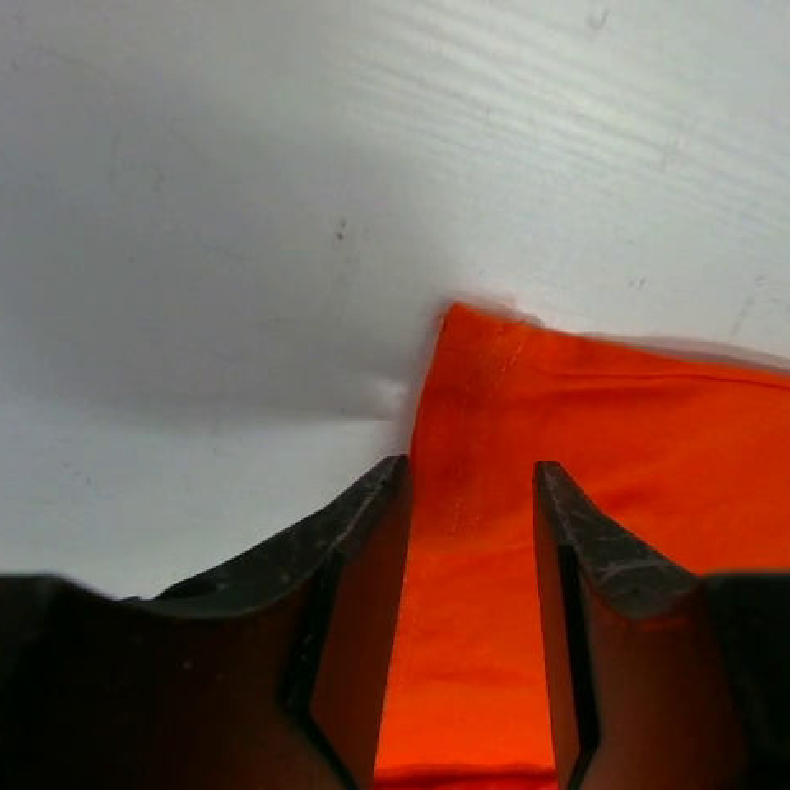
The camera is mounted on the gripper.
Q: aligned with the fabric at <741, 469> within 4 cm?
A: no
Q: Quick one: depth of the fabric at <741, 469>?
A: about 20.7 cm
